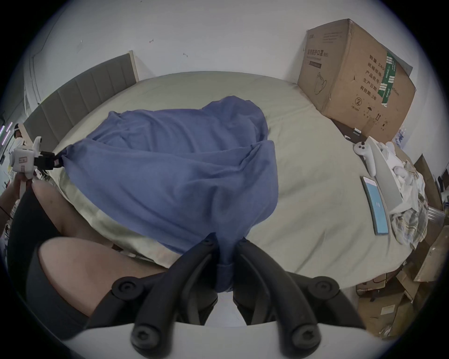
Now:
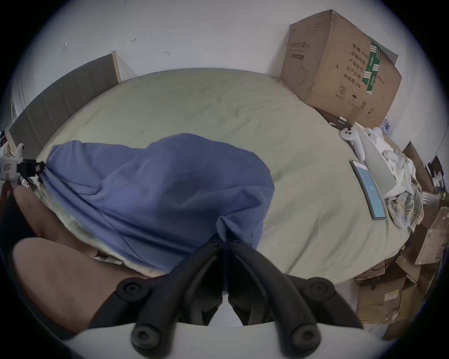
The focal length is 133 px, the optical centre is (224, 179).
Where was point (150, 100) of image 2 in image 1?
[171, 103]
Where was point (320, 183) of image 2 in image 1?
[330, 198]
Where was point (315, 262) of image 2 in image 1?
[316, 270]
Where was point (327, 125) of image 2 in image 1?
[342, 138]
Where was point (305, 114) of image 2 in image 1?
[321, 126]
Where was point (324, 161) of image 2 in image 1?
[336, 176]
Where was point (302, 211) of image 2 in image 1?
[310, 223]
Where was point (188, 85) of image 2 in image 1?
[208, 90]
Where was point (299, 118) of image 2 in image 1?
[315, 130]
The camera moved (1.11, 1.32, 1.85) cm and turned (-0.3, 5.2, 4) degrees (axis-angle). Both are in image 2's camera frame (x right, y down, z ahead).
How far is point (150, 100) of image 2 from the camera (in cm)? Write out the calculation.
In image 1: (171, 103)
Lens distortion: too large to triangulate
Depth ≈ 34.4 cm
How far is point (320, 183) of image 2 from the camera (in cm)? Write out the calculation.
In image 1: (330, 198)
Lens distortion: too large to triangulate
Depth ≈ 18.7 cm
